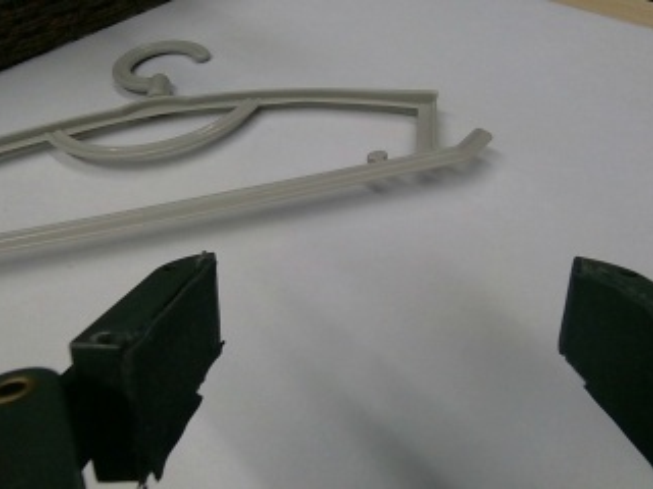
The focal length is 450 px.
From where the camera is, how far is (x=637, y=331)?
0.072 meters

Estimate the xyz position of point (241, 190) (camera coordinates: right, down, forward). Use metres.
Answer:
(-0.043, -0.028, 0.228)

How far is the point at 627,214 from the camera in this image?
7.82 inches

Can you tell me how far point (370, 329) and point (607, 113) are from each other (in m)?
0.194

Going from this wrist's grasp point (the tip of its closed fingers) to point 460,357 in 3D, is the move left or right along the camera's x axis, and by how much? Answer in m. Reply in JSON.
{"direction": "right", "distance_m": 0.036}

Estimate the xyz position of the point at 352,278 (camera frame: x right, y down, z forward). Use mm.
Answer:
(11, 14, 191)

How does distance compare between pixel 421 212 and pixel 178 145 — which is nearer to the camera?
pixel 421 212

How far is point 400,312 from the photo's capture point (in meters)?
0.178

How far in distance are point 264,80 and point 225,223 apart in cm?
12.4

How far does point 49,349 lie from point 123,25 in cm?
28.0

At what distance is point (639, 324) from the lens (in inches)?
2.81

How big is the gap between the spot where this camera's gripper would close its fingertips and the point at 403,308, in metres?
0.072

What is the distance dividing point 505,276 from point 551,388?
0.161ft

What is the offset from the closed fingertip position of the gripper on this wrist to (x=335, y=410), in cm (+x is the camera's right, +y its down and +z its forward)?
(-1.1, 5.2, 4.5)

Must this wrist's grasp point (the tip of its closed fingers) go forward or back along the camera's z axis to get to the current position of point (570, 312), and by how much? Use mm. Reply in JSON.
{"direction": "back", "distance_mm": 23}

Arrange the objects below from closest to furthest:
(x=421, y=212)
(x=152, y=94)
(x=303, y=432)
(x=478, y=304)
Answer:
1. (x=303, y=432)
2. (x=478, y=304)
3. (x=421, y=212)
4. (x=152, y=94)

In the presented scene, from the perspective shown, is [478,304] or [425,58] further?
[425,58]

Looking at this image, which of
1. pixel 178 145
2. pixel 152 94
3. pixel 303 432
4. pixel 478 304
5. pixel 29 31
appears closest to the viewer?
pixel 303 432

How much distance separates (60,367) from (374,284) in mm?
128

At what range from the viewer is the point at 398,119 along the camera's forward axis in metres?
0.257

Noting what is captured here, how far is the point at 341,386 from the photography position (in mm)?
162

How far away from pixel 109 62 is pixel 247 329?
249 millimetres

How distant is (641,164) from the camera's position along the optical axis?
0.718 ft

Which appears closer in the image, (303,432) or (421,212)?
(303,432)

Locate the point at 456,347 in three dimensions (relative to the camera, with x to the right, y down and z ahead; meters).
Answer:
(0.049, 0.039, 0.167)

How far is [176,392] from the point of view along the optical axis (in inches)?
3.02

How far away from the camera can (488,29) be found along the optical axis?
31.4 centimetres
